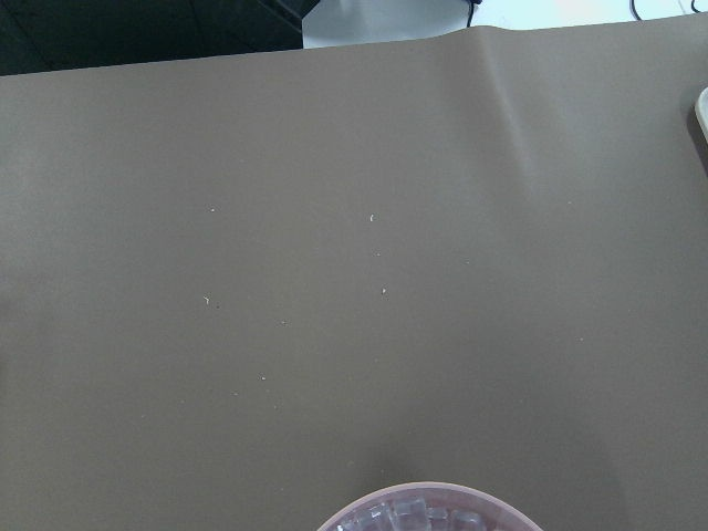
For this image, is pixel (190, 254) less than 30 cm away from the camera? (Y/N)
N.
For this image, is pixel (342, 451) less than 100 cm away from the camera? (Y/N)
Y.
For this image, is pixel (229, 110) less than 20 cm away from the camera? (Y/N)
N.
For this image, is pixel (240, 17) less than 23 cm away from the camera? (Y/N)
N.
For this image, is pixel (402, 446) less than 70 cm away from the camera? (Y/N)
Y.
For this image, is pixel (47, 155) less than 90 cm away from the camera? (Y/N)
Y.
